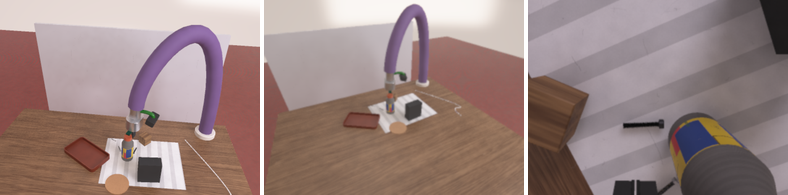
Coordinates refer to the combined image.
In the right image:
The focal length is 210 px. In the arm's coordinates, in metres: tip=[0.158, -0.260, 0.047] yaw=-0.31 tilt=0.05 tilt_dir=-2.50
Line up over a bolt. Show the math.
Bolt: at (644, 125)
Where the gripper would land: (638, 137)
Gap right in the picture ≈ 0.004 m
Gap up in the picture ≈ 0.013 m
Picture right, in the arm's axes = (cos(yaw), sin(yaw)) = (cos(-0.31), sin(-0.31)) = (0.952, -0.305)
Picture up, in the arm's axes = (-sin(yaw), cos(yaw)) = (0.305, 0.952)
Move = gap right · picture right + gap up · picture up = 0.004 · (0.952, -0.305) + 0.013 · (0.305, 0.952) = (0.008, 0.011) m
New position = tip + move = (0.158, -0.260) + (0.008, 0.011) = (0.166, -0.249) m
Length of the move = √(0.008² + 0.011²) = 0.014 m
Lined up before moving (within 0.02 m)? 0.014 < 0.02, so yes
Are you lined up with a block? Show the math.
Block: at (545, 112)
Where the gripper would land: (638, 137)
Gap right in the picture ≈ -0.060 m
Gap up in the picture ≈ 0.031 m
Picture right, in the arm's axes = (cos(yaw), sin(yaw)) = (cos(-0.31), sin(-0.31)) = (0.952, -0.305)
Picture up, in the arm's axes = (-sin(yaw), cos(yaw)) = (0.305, 0.952)
Move = gap right · picture right + gap up · picture up = -0.060 · (0.952, -0.305) + 0.031 · (0.305, 0.952) = (-0.048, 0.048) m
New position = tip + move = (0.158, -0.260) + (-0.048, 0.048) = (0.110, -0.212) m
Length of the move = √((-0.048)² + 0.048²) = 0.068 m
Lined up (within 0.02 m)? 0.068 ≥ 0.02, so no
